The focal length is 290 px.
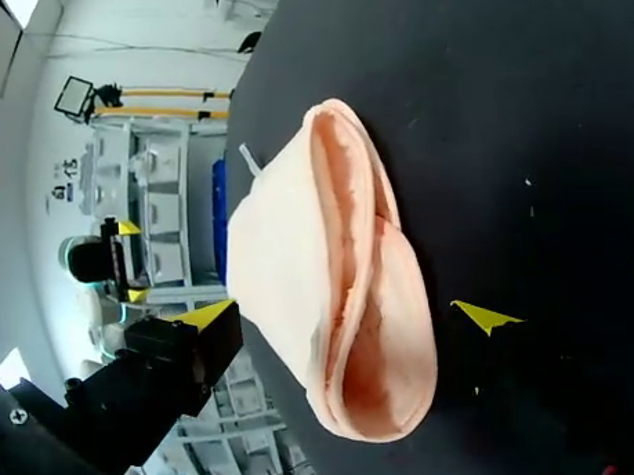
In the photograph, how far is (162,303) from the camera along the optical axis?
1.85m

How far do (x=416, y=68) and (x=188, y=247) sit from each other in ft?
6.83

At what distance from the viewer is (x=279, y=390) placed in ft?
1.35

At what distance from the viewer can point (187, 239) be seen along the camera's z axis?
1.93 meters

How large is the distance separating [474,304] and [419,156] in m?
0.07

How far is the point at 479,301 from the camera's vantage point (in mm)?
93

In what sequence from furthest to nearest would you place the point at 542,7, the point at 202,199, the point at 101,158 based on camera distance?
the point at 202,199
the point at 101,158
the point at 542,7

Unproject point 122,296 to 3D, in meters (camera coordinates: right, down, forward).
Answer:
(-0.351, 0.113, 0.431)

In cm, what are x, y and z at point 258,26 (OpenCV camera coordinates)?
(-54.2, -174.4, 195.3)

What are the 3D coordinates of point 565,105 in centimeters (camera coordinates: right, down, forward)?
(7.1, -3.6, 5.4)

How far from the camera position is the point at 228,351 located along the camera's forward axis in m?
0.10

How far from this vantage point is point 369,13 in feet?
0.44

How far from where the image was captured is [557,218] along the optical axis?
0.06m

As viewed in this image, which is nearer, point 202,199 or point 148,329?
point 148,329

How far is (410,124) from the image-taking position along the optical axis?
118 mm

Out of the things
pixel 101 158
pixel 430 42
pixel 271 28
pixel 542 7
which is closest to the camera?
pixel 542 7

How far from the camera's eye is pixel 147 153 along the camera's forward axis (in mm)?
1768

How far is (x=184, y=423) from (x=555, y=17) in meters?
2.87

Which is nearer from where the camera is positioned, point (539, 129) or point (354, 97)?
point (539, 129)

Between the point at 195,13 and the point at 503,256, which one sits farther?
the point at 195,13

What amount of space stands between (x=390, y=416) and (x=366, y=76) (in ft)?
0.59

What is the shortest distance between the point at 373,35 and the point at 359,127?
0.194 ft

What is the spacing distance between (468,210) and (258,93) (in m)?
0.39
